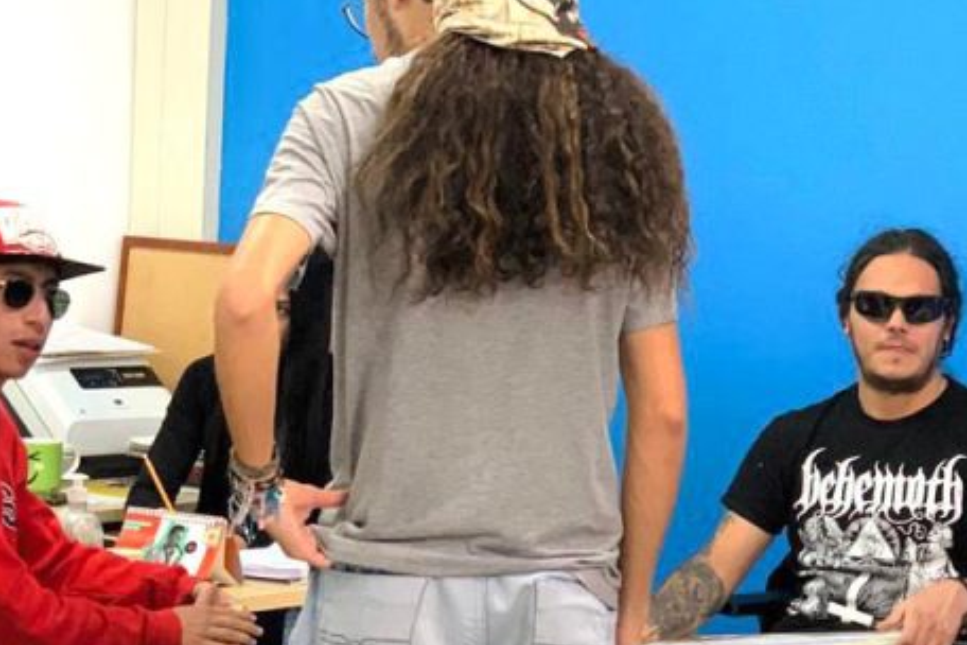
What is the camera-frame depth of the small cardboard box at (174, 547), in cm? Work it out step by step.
Edges: (115, 539), (230, 557)
Real size parallel to the image plane ≈ 17.7 cm
Size in pixels = √((230 − 115)² + (557 − 539)²) = 116 px
Focal length ≈ 2640 px
Depth = focal length × real size / size in pixels = 2640 × 17.7 / 116 = 402.8 cm
